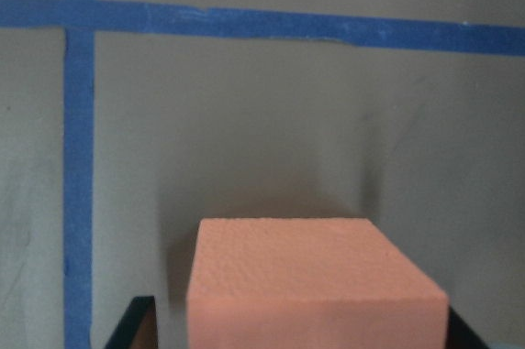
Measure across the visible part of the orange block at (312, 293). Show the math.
Real size ≈ 6.2 cm
Edge pixels: (187, 293), (444, 293)
Size in pixels = 444 - 187 = 257 px
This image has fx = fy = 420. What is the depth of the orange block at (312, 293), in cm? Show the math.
Depth = focal length × real size / size in pixels = 420 × 6.2 / 257 = 10.1 cm
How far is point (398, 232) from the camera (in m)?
0.15
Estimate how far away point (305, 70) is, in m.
0.14
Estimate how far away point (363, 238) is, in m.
0.14
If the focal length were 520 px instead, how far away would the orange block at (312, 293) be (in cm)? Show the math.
Depth = focal length × real size / size in pixels = 520 × 6.2 / 257 = 12.5 cm
